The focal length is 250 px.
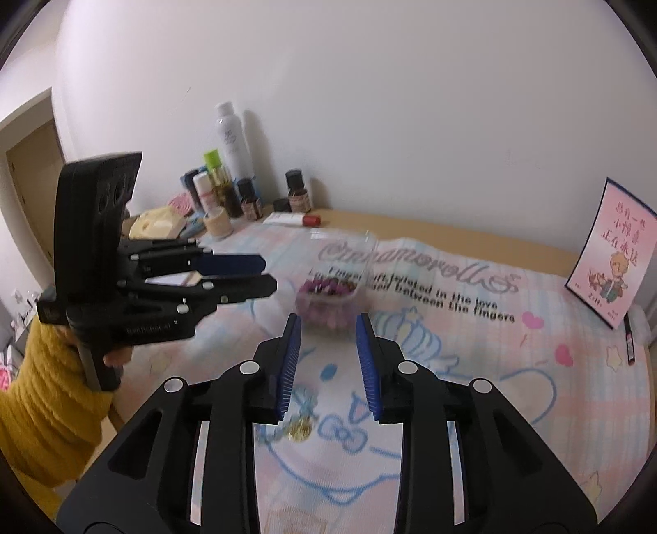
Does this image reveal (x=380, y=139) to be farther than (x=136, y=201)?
No

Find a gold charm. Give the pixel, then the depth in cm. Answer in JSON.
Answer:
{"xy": [298, 429], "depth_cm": 17.0}

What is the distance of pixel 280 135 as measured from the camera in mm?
411

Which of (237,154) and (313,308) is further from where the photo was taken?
(237,154)

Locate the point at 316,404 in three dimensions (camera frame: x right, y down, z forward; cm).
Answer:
(-0.9, 11.9, 18.8)

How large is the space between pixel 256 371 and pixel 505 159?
37.8 cm

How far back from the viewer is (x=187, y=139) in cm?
50.0

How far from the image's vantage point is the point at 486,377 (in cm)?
17.6

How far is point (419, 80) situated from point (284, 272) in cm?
32.7

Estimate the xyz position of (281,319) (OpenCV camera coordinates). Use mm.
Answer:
(-51, 63, 268)

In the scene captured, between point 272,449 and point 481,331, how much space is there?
0.724ft

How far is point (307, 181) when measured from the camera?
0.45 m

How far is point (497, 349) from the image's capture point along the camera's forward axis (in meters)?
0.19

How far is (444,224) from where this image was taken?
374 mm

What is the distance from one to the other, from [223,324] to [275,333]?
0.07 m

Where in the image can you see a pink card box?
(608, 255)

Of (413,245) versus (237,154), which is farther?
(237,154)

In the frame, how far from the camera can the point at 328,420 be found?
0.17 meters

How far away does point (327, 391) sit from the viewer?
19.7 centimetres

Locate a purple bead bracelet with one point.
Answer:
(325, 288)

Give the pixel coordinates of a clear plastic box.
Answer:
(345,263)
